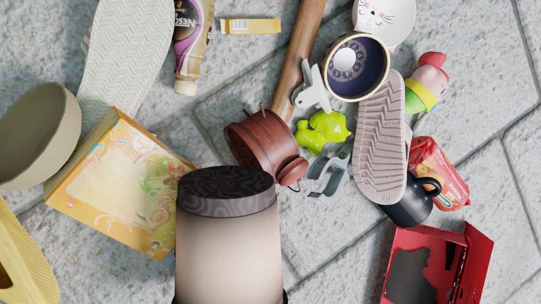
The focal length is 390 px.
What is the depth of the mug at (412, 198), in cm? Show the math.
Opposite edges: (434, 178), (394, 223)
Real span ≈ 11.2 cm
Span in pixels = √((434 - 394)² + (223 - 178)²) = 60 px
Distance from the camera = focal length · real span / span in pixels = 390 · 11.2 / 60 = 72.8 cm
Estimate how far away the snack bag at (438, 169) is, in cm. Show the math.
Opposite edges: (411, 141), (460, 208)
Real span ≈ 16.2 cm
Span in pixels = √((460 - 411)² + (208 - 141)²) = 83 px
Distance from the camera = focal length · real span / span in pixels = 390 · 16.2 / 83 = 76.1 cm
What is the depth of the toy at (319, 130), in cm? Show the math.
Opposite edges: (296, 141), (346, 118)
Real span ≈ 9.6 cm
Span in pixels = √((346 - 296)² + (141 - 118)²) = 55 px
Distance from the camera = focal length · real span / span in pixels = 390 · 9.6 / 55 = 68.1 cm
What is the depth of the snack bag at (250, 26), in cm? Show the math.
Opposite edges: (220, 26), (280, 26)
Real span ≈ 9.6 cm
Span in pixels = 280 - 220 = 60 px
Distance from the camera = focal length · real span / span in pixels = 390 · 9.6 / 60 = 62.4 cm
